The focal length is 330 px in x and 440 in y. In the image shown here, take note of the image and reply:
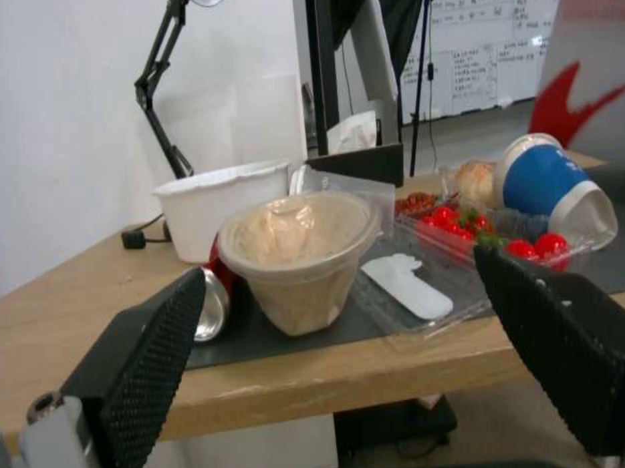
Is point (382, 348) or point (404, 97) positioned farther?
point (404, 97)

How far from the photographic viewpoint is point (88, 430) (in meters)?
0.064

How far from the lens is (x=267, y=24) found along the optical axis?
0.771m

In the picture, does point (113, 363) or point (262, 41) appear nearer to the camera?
point (113, 363)

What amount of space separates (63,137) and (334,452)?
0.995 meters

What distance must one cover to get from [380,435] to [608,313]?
112.9cm

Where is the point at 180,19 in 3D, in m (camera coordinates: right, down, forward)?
(-0.248, -0.302, 0.607)

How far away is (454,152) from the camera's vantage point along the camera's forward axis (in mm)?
2895

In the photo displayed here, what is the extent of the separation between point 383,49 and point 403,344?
1.172m

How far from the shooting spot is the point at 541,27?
2521 mm

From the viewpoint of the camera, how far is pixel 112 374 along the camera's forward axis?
6.9cm

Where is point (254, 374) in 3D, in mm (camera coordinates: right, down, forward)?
(-43, 79, 239)

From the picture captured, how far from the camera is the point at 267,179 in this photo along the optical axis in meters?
0.465

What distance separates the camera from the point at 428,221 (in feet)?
1.320

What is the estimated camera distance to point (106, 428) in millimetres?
64

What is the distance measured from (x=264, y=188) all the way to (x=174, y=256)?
195mm

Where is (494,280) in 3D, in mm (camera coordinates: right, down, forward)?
(59, 12, 106)

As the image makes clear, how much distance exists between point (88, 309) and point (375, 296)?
358 mm

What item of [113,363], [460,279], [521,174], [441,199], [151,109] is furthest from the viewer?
[151,109]

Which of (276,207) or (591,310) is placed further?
(276,207)

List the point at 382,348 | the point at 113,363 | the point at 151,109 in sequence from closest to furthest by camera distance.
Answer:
1. the point at 113,363
2. the point at 382,348
3. the point at 151,109

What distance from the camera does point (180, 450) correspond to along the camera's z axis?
0.871 meters

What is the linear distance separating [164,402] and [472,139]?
10.551 ft
